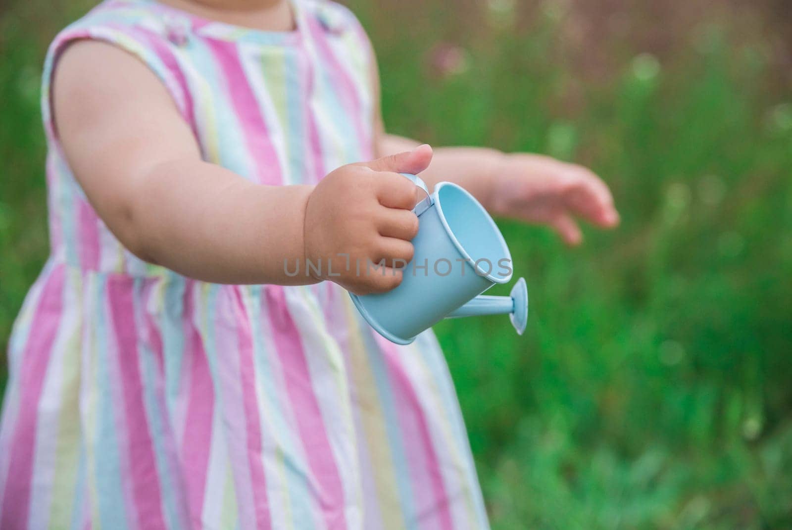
Tell me: the blue watering can or the spot at pixel (323,47), which is nearer the camera? Reply in plain English. Between the blue watering can and the spot at pixel (323,47), the lens is nearest to the blue watering can.
What's the distance to the watering can rim from the camera position? Reply in plain English. The watering can rim has a depth from the camera of 513 mm.
Estimate the camera's range to the watering can spout. Reply in plain English. The scene depth at the watering can spout is 570 mm.
